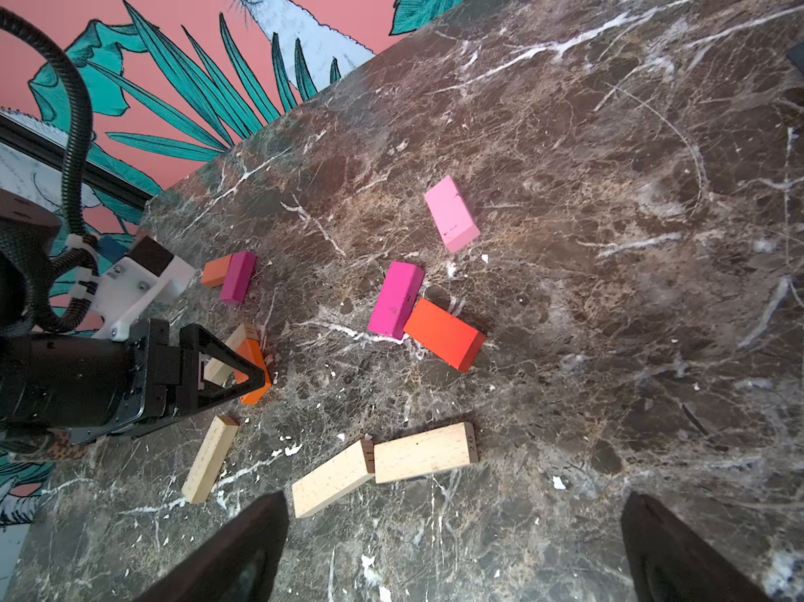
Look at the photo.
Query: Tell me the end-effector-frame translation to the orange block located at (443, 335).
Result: left by 0.7 centimetres, then down by 3.8 centimetres, then forward by 15.8 centimetres
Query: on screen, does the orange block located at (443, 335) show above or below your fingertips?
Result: above
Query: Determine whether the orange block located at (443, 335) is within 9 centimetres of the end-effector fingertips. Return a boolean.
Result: false
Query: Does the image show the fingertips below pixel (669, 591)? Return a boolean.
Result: false
